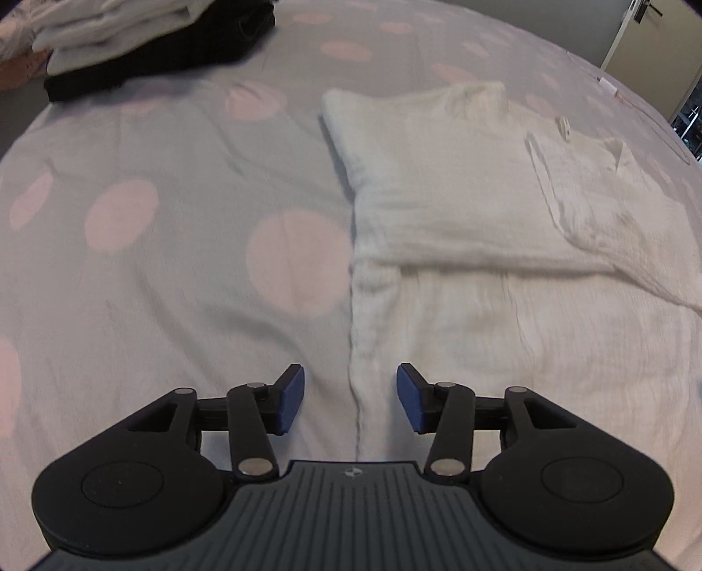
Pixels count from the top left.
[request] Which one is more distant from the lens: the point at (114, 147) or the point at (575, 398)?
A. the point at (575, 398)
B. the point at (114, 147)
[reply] B
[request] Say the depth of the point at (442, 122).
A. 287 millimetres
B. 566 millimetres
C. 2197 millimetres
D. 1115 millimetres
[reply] A
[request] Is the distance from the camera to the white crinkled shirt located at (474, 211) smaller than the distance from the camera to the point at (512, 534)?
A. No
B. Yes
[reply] A
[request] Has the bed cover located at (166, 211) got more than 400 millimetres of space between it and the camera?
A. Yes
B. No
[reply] B
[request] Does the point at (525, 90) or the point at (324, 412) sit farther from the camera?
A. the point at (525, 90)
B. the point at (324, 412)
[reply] A
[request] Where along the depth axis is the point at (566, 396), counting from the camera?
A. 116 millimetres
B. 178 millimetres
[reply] B
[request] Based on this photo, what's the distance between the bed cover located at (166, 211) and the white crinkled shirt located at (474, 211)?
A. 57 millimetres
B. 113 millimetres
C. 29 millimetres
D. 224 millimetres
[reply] D
